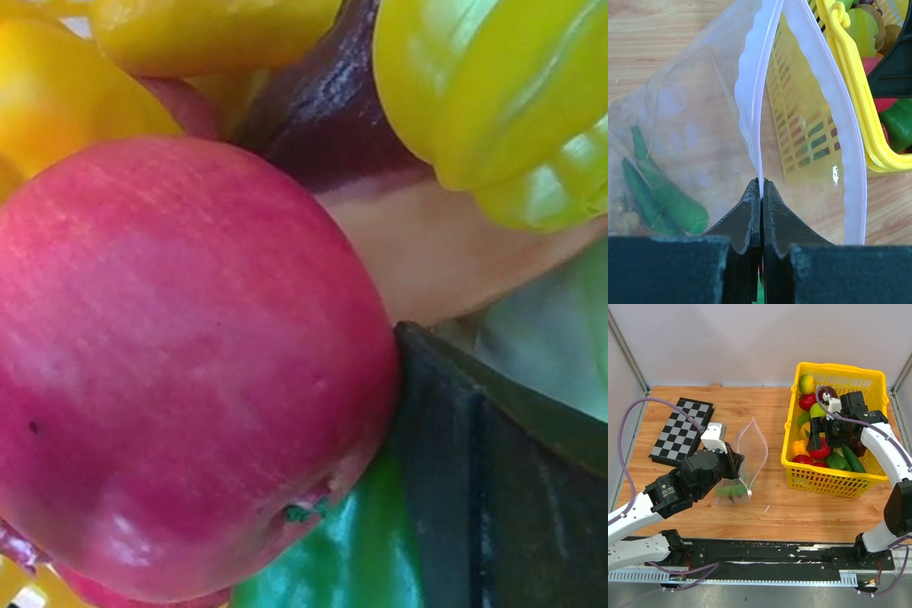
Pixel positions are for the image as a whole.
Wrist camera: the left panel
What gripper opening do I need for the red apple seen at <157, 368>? 6.8 cm.
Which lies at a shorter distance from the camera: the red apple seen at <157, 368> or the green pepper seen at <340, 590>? The red apple.
